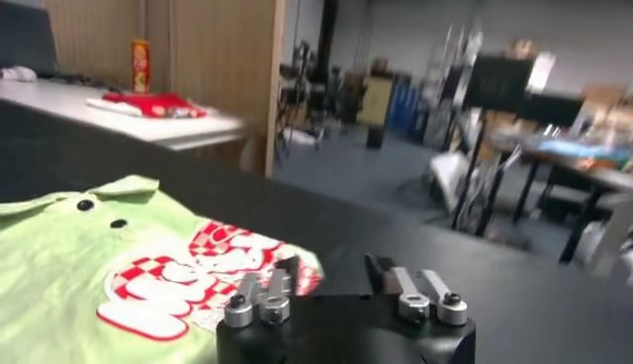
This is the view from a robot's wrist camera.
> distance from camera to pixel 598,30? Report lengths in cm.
About 583.3 centimeters.
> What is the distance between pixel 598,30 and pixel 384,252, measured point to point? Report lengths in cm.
~794.7 centimeters
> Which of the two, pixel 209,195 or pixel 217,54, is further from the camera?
Pixel 217,54 is more distant.
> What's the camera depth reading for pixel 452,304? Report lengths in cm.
14.7 centimeters, roughly.
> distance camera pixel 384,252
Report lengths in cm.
It's 38.7 centimeters away.
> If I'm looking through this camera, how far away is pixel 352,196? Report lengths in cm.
Somewhere near 294.1 centimeters.
